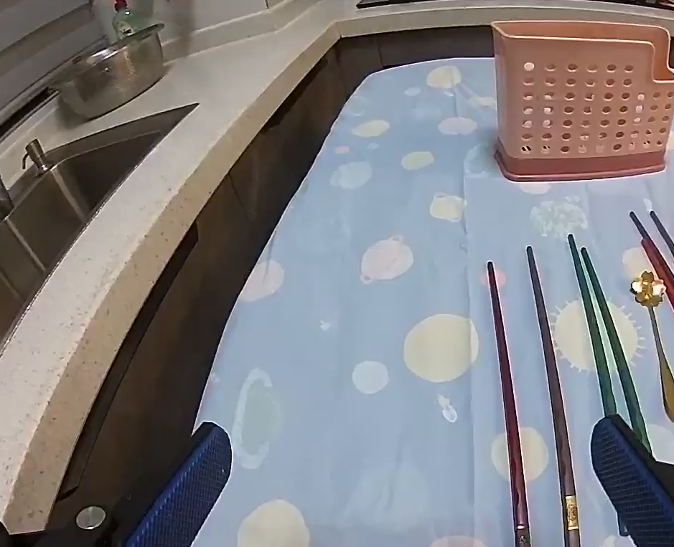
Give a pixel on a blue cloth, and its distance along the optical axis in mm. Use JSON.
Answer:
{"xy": [377, 272], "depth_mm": 351}

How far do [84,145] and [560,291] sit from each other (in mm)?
781

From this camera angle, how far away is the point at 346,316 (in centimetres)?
32.7

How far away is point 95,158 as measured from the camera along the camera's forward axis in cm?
66.6

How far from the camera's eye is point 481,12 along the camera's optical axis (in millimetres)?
727

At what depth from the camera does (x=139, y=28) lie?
2.852ft

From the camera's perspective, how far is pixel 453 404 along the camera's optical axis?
0.256 metres

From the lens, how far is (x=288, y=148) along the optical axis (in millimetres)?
674

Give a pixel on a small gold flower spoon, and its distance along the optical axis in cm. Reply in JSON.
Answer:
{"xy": [659, 338], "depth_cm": 24.2}

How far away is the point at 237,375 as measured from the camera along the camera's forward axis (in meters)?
0.314

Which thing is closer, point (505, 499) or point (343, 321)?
point (505, 499)

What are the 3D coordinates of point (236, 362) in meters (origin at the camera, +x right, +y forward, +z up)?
(-0.077, 0.324, -0.066)

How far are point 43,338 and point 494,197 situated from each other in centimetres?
41.5

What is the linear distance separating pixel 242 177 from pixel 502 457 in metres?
0.455

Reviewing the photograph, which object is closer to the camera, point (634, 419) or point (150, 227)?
point (634, 419)

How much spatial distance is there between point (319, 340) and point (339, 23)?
753mm

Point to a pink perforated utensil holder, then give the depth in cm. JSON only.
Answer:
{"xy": [586, 115], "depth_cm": 33.4}

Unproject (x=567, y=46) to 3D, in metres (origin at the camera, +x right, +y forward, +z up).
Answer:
(0.179, 0.290, 0.190)

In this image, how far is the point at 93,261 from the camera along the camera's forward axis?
14.24 inches

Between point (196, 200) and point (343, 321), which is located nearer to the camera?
point (343, 321)
